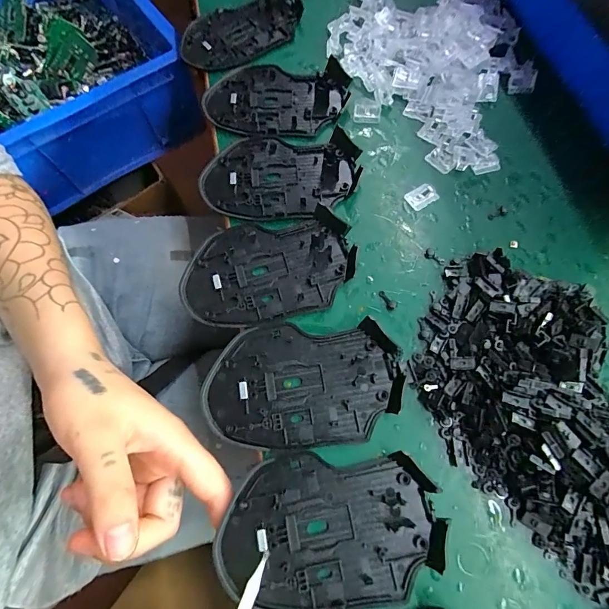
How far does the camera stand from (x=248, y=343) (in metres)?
0.233

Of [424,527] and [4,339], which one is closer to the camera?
[424,527]

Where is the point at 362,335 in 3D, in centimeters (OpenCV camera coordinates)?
(3.6, 1.9, 22.8)

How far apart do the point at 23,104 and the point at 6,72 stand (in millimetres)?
47

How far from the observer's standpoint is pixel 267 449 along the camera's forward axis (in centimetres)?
21.0

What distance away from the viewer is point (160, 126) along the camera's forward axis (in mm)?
551

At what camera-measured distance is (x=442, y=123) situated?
0.934ft

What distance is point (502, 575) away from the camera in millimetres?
188

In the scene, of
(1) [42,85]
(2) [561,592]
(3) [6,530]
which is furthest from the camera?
(1) [42,85]

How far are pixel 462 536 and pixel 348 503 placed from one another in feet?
0.203

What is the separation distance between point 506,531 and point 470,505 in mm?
21

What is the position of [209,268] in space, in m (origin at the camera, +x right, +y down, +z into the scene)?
(-0.065, -0.024, 0.252)

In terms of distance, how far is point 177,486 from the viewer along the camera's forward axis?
0.707 feet

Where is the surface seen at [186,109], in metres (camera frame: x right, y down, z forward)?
(-0.172, -0.284, 0.539)

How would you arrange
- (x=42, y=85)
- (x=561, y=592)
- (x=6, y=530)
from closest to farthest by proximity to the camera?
(x=561, y=592) → (x=6, y=530) → (x=42, y=85)

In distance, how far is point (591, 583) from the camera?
0.601ft

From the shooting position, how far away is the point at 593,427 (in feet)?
0.644

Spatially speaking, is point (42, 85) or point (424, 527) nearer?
point (424, 527)

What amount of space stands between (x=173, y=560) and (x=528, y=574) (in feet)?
1.100

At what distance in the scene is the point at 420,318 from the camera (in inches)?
9.27

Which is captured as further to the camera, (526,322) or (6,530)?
(6,530)

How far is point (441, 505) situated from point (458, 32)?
0.351m

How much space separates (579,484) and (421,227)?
0.172 meters
